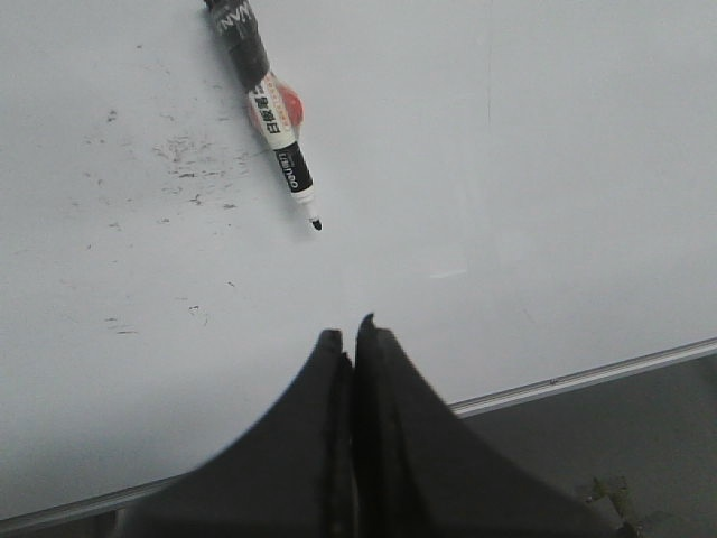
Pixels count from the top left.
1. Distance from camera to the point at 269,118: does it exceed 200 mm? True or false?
true
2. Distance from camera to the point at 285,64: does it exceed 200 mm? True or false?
true
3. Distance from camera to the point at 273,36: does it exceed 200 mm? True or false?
true
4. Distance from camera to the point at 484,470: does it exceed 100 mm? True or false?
false
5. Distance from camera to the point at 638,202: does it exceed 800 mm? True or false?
false
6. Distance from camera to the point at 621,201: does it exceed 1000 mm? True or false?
false
